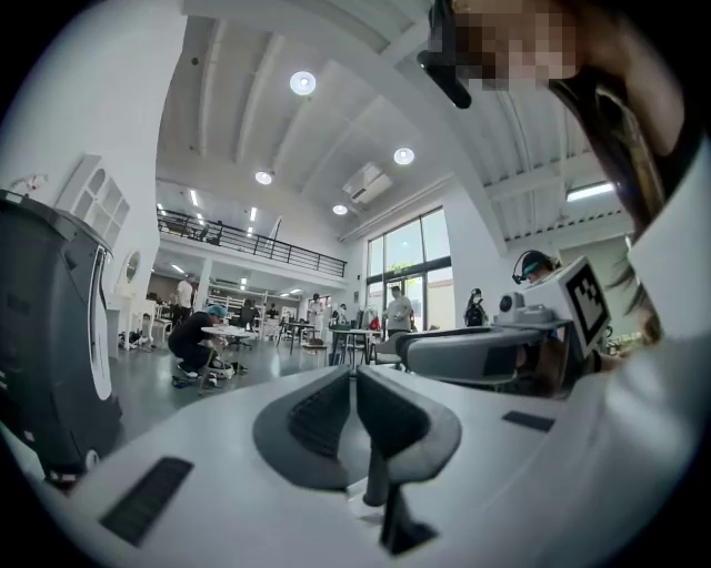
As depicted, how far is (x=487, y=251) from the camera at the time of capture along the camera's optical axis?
307.2 cm

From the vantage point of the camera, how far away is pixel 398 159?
11.789ft

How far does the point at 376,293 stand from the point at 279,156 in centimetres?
574.6

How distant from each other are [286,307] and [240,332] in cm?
535.7

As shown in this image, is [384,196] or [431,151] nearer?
[431,151]

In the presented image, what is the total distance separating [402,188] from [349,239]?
3111mm

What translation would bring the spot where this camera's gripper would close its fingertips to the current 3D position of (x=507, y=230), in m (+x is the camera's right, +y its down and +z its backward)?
(2.805, -1.040, -2.254)

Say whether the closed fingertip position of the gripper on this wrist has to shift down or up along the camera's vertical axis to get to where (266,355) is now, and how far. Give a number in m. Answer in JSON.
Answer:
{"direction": "down", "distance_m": 1.452}

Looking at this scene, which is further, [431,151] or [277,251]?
[277,251]

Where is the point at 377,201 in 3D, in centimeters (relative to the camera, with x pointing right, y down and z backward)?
(85.0, -299.8, -568.5)

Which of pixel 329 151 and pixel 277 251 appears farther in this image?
pixel 277 251

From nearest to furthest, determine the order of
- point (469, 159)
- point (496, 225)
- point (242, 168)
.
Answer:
1. point (469, 159)
2. point (496, 225)
3. point (242, 168)

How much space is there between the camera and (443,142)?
1.110 metres

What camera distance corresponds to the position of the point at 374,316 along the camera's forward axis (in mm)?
5390

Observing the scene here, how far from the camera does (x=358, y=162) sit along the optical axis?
4486 millimetres

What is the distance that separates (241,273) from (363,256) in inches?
182.65

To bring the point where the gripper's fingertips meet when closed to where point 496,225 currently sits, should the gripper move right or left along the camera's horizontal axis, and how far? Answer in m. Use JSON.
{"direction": "right", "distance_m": 2.170}

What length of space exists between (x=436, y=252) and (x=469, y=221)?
4.078 feet

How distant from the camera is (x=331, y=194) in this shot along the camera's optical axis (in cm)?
587.9

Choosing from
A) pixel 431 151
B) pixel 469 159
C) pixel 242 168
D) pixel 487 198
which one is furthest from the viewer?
pixel 242 168

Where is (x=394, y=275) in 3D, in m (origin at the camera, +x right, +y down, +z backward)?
(1.373, -0.270, -5.481)

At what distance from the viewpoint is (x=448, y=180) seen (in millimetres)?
3631

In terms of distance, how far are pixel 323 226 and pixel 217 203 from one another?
4337mm

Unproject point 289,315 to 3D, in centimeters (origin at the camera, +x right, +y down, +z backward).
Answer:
(-256.0, 127.5, -637.3)

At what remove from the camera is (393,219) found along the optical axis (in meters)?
5.374

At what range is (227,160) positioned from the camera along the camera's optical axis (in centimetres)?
424.9

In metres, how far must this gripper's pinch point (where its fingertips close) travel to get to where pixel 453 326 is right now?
4.403
